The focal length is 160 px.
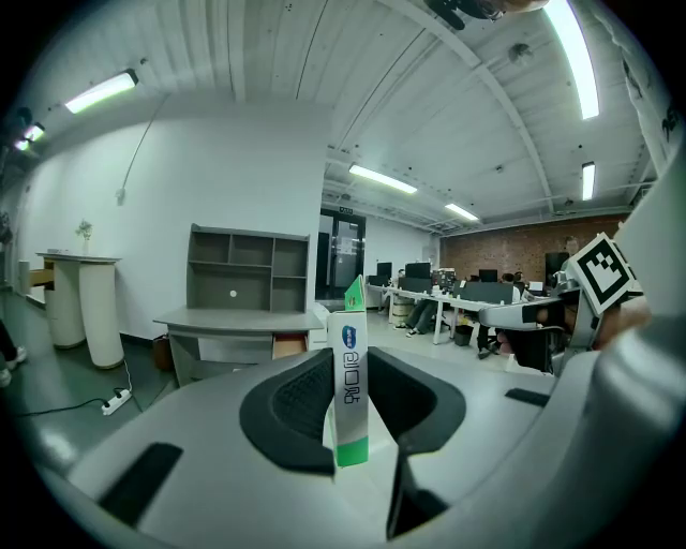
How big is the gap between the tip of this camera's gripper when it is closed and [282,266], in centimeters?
122.7

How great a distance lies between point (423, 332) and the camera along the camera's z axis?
8.734 ft

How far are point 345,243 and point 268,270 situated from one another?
10.555 ft

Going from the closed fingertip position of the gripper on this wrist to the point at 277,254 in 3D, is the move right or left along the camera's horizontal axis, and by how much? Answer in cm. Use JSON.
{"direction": "left", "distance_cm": 52.8}

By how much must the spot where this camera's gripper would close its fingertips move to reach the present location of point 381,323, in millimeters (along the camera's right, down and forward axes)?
(778, 1013, 3138)

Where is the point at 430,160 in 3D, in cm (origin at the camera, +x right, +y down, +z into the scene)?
(136.2, -176.0, 206.2)

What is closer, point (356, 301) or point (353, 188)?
point (356, 301)

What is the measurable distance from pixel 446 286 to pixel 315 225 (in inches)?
90.00

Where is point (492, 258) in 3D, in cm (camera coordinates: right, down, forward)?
(419.4, -37.8, 360.2)

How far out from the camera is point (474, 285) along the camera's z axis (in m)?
1.76

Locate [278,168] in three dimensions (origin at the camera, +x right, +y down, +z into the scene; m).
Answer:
(-0.554, -0.881, 1.185)

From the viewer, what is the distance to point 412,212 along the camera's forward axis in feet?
13.55

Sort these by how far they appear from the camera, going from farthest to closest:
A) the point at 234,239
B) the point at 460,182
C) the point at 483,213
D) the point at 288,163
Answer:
the point at 483,213, the point at 460,182, the point at 288,163, the point at 234,239

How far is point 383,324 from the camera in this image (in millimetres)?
3214

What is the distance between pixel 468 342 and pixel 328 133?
11.114 ft

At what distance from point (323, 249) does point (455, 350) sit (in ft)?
11.32

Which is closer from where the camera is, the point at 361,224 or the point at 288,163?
the point at 288,163

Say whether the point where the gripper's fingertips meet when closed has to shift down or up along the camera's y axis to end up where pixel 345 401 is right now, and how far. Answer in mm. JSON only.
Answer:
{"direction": "down", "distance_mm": 41}

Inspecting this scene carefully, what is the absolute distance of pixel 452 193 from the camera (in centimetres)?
288.4

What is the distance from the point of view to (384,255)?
14.934 ft

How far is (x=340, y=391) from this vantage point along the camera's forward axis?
100mm

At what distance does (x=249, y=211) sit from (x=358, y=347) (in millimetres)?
1366

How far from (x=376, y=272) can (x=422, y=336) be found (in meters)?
1.94

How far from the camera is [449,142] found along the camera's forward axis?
1599mm

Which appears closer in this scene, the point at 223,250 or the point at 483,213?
the point at 223,250

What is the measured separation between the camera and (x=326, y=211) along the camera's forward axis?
4.04 m

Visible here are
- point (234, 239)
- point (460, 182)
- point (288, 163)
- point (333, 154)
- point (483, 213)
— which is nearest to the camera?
point (234, 239)
